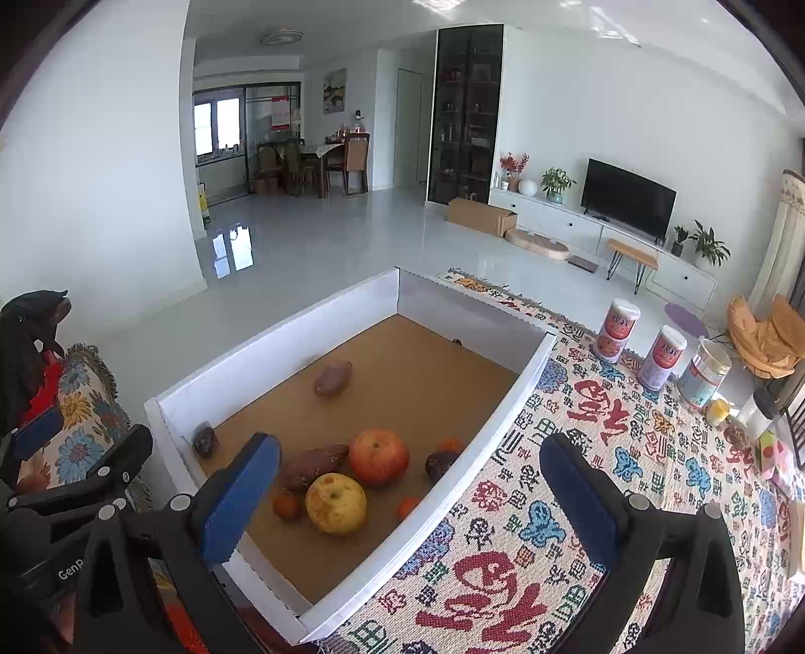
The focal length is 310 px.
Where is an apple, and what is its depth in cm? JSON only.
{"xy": [378, 453], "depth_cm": 31.0}
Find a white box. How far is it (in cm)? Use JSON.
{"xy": [496, 332], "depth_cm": 48.2}
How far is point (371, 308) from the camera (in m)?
0.55
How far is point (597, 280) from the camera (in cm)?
214.1
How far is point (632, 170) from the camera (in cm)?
185.6
